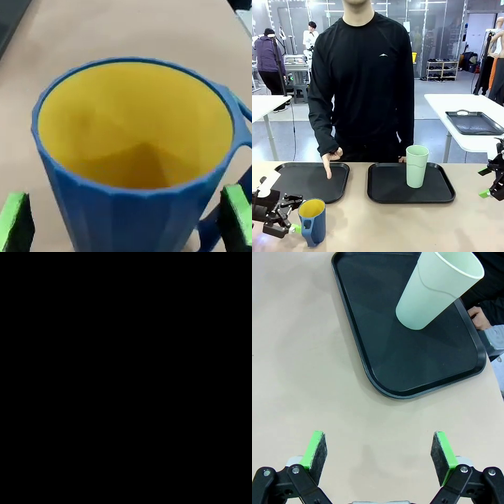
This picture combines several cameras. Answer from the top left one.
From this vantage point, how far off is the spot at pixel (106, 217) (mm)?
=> 114 mm
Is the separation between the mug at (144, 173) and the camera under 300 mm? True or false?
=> true
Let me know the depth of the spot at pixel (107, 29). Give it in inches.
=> 16.6 in
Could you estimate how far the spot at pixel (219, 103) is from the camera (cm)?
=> 13.7 cm
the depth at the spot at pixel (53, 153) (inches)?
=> 5.4 in
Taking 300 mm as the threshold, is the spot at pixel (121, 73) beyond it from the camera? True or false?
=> false
